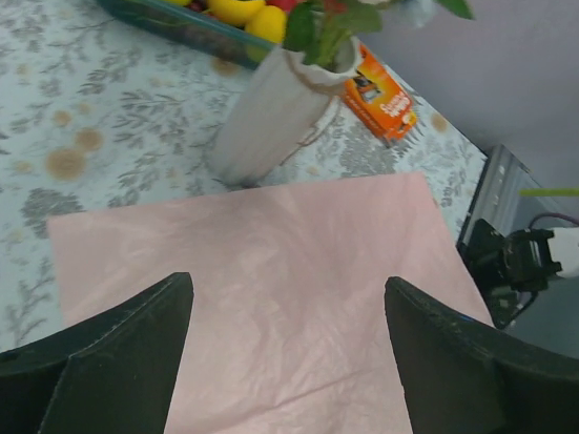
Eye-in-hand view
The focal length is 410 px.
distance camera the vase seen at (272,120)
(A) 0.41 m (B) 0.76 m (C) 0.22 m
A
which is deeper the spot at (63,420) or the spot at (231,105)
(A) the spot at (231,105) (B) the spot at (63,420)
A
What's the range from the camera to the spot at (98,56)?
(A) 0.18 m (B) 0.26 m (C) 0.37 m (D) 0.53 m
D
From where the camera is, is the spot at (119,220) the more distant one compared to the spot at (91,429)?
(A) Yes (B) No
A
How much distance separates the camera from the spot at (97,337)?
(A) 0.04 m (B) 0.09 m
B
